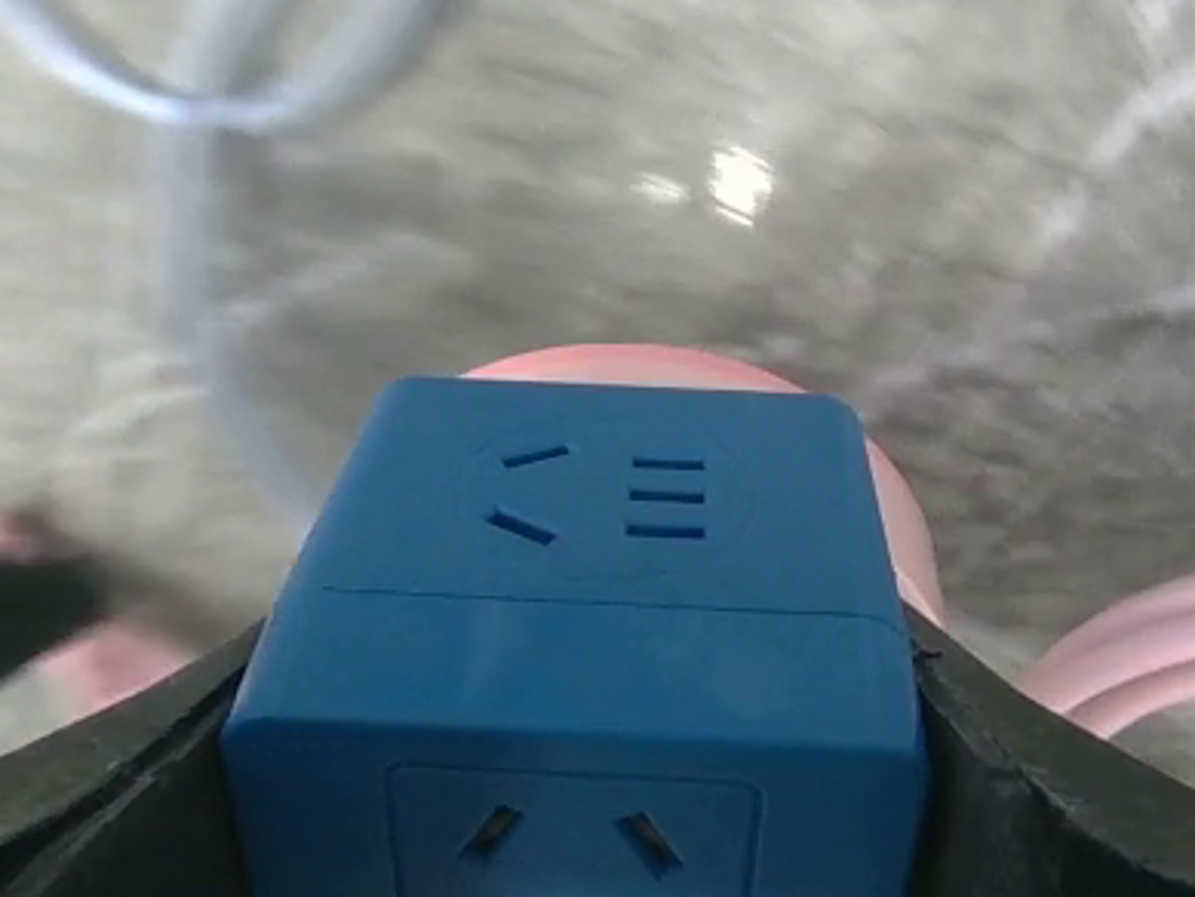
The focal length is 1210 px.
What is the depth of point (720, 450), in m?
0.13
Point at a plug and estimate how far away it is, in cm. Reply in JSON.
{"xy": [572, 744], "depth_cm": 9.5}
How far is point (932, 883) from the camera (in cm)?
10.1
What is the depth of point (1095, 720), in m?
0.25
